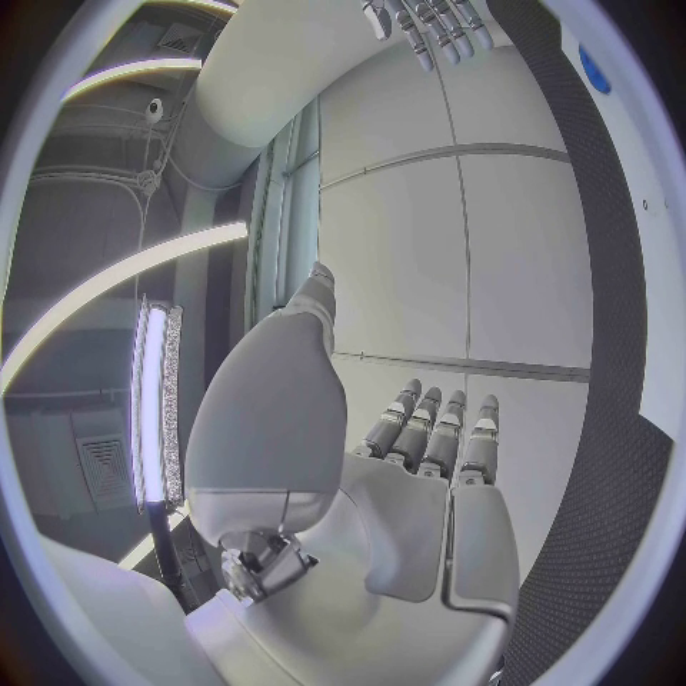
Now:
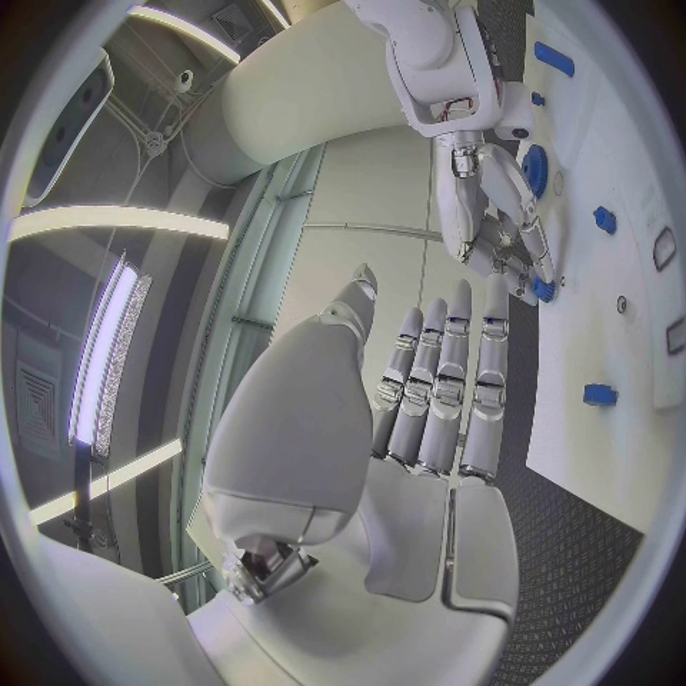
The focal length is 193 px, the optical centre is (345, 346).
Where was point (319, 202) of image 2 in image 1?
[328, 159]
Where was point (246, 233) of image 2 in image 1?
[264, 222]
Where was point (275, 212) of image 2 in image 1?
[286, 189]
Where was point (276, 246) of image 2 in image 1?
[297, 221]
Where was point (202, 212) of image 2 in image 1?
[216, 220]
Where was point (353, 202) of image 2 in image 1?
[366, 143]
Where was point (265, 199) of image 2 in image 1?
[272, 181]
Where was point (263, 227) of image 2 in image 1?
[279, 209]
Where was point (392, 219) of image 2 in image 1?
[413, 146]
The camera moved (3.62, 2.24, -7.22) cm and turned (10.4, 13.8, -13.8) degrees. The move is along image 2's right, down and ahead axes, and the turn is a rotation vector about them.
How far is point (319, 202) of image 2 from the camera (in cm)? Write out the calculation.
In image 1: (328, 159)
Lens distortion: too large to triangulate
Estimated depth ~ 128.0 cm
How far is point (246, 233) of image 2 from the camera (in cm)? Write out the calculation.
In image 1: (264, 222)
Lens distortion: too large to triangulate
Estimated depth ~ 181.0 cm
